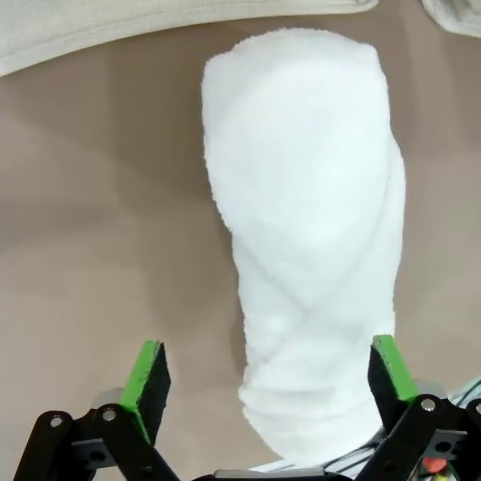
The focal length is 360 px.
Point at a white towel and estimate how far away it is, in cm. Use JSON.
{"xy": [309, 252], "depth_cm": 13.7}
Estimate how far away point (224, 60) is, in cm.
13.2
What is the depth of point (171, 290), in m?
0.200
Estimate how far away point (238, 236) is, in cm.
14.7
